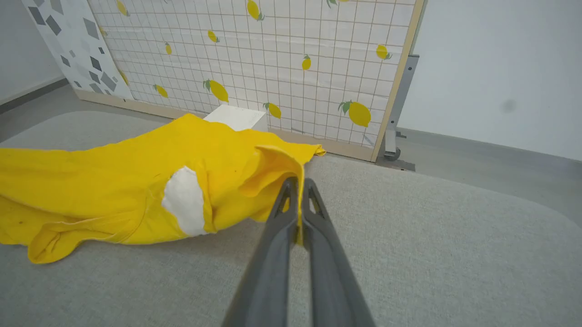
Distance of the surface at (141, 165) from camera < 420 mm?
Yes
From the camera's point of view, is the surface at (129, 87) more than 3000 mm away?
No
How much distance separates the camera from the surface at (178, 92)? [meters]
1.037 m
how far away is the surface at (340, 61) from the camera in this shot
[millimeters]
712 mm
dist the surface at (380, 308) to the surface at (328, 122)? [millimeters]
720 mm
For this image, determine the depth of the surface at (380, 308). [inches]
8.0 in
